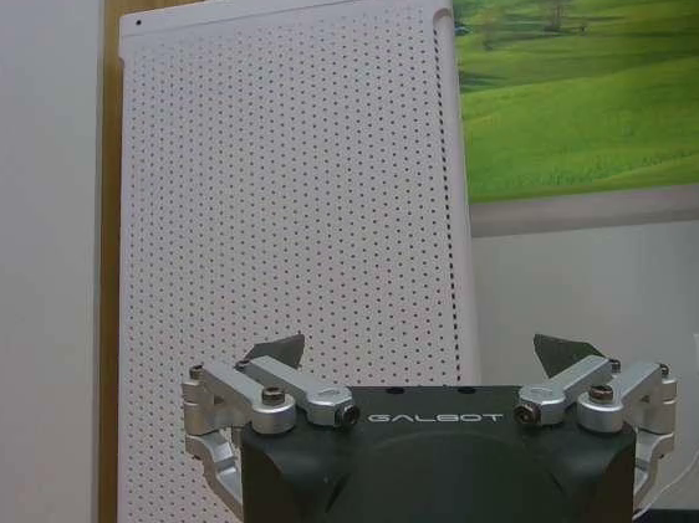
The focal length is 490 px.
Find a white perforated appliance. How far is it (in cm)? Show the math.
Location: (295, 203)
Edges: (122, 255), (469, 236)
Span in the image = √((469 - 122)² + (255 - 236)²) = 348 px
True span ≈ 54.3 cm
Distance = focal length × true span / span in the image = 490 × 54.3 / 348 = 76.5 cm
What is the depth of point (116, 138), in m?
0.84
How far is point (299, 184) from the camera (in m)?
0.73
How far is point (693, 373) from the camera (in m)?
1.08
